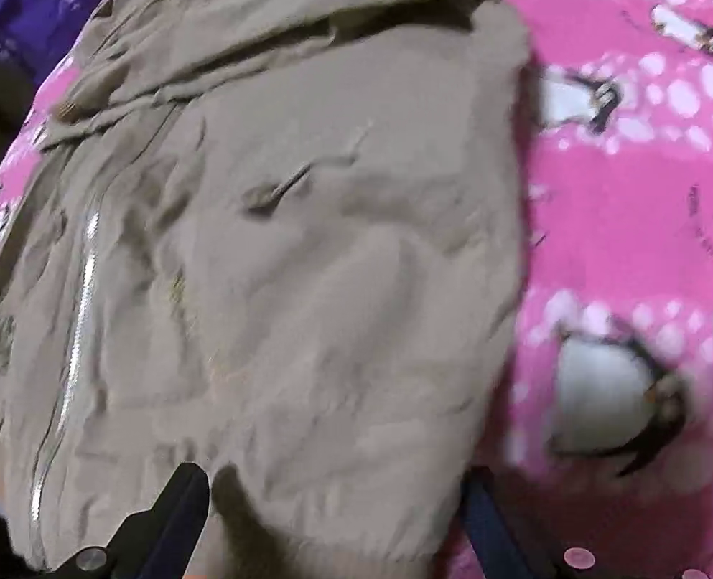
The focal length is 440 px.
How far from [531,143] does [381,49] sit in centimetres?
9.8

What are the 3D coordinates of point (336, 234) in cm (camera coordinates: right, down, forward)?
(-0.7, -2.1, 16.6)

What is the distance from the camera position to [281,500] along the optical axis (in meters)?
0.121

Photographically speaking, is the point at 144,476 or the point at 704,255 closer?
the point at 704,255

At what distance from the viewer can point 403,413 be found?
0.403 ft

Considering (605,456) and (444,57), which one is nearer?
(605,456)

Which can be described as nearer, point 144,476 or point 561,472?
point 561,472

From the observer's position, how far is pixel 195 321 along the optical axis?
0.582ft

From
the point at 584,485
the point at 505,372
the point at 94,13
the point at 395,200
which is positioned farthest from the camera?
the point at 94,13

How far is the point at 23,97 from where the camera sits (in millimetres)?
1716

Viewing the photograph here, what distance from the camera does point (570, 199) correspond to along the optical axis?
15.8 cm

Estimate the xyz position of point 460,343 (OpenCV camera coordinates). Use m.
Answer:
(0.031, 0.016, 0.130)

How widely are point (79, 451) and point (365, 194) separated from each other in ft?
0.562

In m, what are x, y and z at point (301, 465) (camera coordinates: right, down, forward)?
(-0.016, 0.052, 0.124)

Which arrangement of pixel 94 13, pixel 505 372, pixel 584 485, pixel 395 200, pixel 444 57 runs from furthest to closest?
pixel 94 13 → pixel 444 57 → pixel 395 200 → pixel 505 372 → pixel 584 485

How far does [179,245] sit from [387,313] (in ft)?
0.398

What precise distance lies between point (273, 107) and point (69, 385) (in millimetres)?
184

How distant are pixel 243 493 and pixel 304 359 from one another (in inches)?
1.89

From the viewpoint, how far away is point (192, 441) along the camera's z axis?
151mm

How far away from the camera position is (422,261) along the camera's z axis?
0.148 m

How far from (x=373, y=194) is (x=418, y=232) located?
0.025 meters

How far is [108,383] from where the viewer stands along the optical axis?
0.179 meters

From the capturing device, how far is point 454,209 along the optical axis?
5.95 inches
